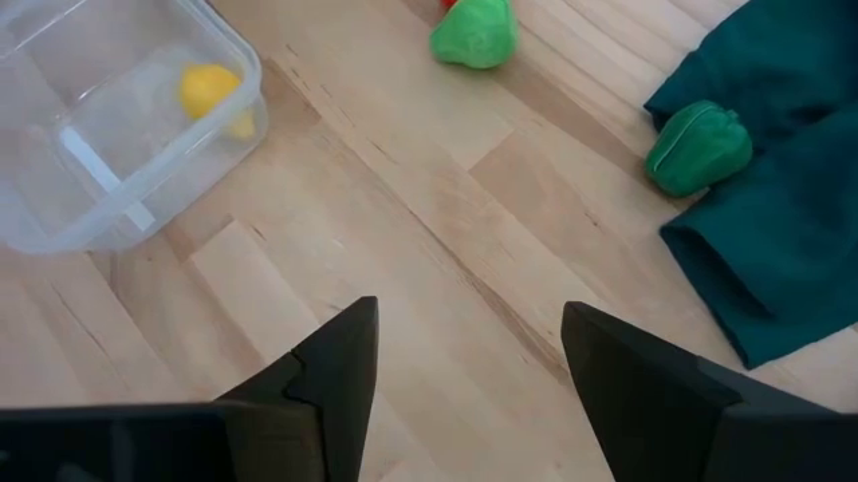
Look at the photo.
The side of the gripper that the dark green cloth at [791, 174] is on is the right.
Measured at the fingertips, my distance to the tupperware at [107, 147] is 339 mm.
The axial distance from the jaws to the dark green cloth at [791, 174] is 157 mm.
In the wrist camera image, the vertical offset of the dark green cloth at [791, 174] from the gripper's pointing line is 6 mm up.
